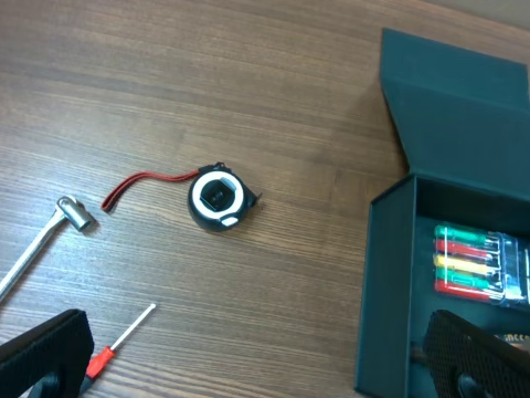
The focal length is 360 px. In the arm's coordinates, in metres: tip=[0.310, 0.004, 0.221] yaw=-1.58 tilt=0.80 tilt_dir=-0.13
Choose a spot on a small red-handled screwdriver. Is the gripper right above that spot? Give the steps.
Small red-handled screwdriver: at (99, 360)
Where the gripper would land: (225, 326)
Gap right in the picture ≈ -0.100 m
Gap up in the picture ≈ -0.028 m
Picture right, in the arm's axes = (cos(yaw), sin(yaw)) = (cos(-1.58), sin(-1.58)) = (-0.009, -1.000)
Picture up, in the arm's axes = (-sin(yaw), cos(yaw)) = (1.000, -0.009)
Move = gap right × picture right + gap up × picture up = -0.100 × (-0.009, -1.000) + (-0.028) × (1.000, -0.009) = (-0.027, 0.100) m
Goal = tip + move = (0.310, 0.004) + (-0.027, 0.100) = (0.283, 0.104) m
Length of the move = √((-0.027)² + 0.100²) = 0.104 m
Lined up (within 0.02 m)? 0.104 ≥ 0.02, so no
